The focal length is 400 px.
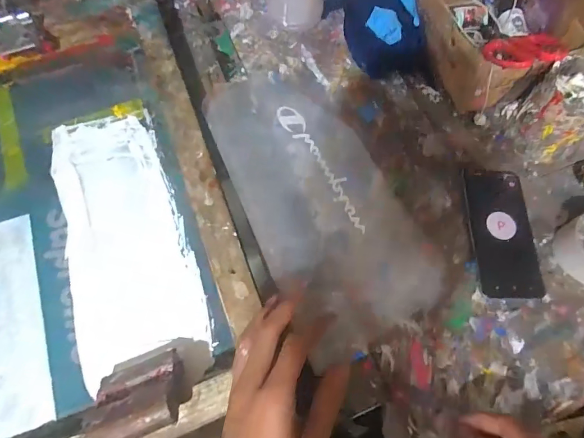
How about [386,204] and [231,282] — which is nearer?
[231,282]

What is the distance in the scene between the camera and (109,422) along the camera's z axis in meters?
0.344

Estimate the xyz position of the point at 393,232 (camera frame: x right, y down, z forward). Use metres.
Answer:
(0.123, 0.017, 0.471)

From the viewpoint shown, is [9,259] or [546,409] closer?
[546,409]

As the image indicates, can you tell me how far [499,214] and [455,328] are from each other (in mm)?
147

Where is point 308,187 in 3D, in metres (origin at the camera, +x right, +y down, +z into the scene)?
(0.021, -0.038, 0.484)

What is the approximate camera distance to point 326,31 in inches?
23.15

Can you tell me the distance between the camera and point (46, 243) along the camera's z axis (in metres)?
0.484

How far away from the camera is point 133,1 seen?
556 mm

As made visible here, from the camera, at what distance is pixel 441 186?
482 mm

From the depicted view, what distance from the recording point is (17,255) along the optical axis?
480mm

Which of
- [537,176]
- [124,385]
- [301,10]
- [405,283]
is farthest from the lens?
[301,10]

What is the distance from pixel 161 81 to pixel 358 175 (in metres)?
0.271

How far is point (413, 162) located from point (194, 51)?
355mm

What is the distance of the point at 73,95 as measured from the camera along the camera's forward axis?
0.558m

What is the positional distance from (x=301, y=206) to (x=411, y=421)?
0.255 metres

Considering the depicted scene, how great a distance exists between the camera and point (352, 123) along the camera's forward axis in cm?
52.1

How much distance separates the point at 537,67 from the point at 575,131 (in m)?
0.089

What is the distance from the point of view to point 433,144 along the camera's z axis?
1.649ft

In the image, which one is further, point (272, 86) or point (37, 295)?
point (272, 86)

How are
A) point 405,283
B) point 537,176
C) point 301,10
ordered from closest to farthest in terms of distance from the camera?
point 405,283 → point 537,176 → point 301,10

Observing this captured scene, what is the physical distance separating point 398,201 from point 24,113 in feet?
1.630

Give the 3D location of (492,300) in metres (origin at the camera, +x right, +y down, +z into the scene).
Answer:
(0.225, 0.092, 0.429)
